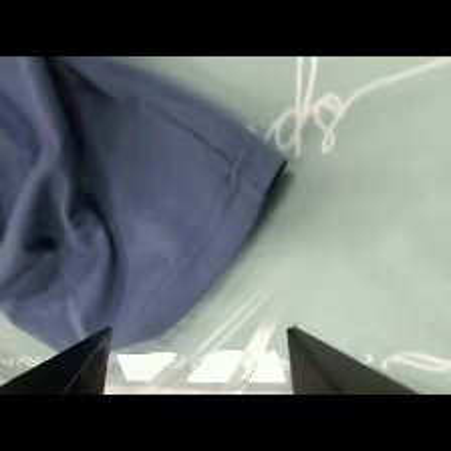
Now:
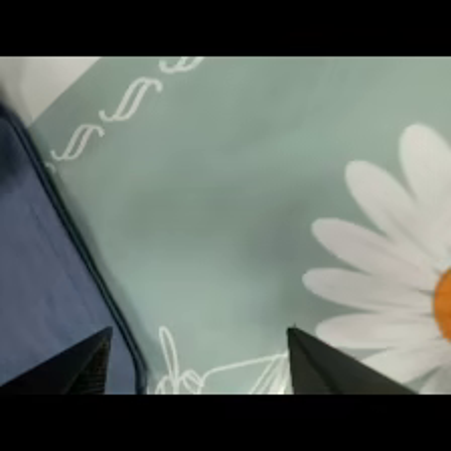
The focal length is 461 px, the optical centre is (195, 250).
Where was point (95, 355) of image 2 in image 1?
on the gripper
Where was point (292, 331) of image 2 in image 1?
on the gripper
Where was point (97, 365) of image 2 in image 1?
on the gripper
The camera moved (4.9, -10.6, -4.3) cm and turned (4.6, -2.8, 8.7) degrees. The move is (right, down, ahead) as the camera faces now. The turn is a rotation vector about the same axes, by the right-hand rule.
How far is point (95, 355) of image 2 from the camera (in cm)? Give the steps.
Match in image 1: it moves with the camera, so can't triangulate
Estimated depth ≈ 16.9 cm
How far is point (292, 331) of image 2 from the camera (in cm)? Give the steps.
Match in image 1: it moves with the camera, so can't triangulate
Estimated depth ≈ 19.0 cm
